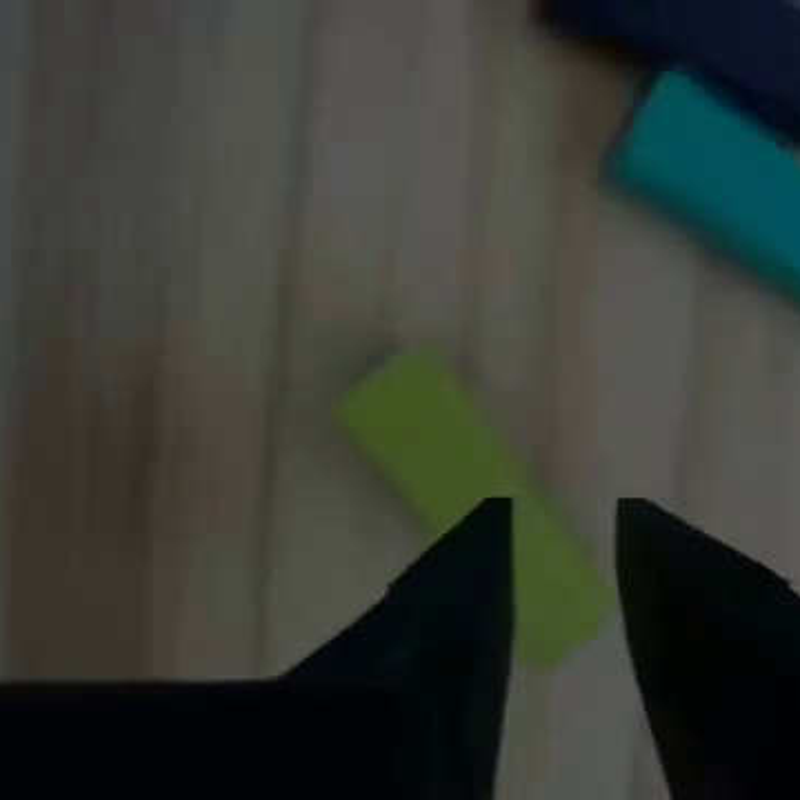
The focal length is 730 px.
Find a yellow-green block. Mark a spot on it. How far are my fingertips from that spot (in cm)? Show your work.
Where the fingertips would meet: at (567, 528), depth ≈ 10.9 cm
Yellow-green block: at (418, 430), depth ≈ 14.6 cm
Forward = object depth - fingertip depth = 14.6 - 10.9 = 3.7 cm
Right of the fingertips ≈ -2.6 cm
Down from the fingertips ≈ -1.4 cm
Distance = √(forward² + right² + down²) = √(3.7² + (-2.6)² + (-1.4)²) = 4.7 cm
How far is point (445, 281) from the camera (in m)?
0.154
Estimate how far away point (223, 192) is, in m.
0.142
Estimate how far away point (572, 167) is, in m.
0.158
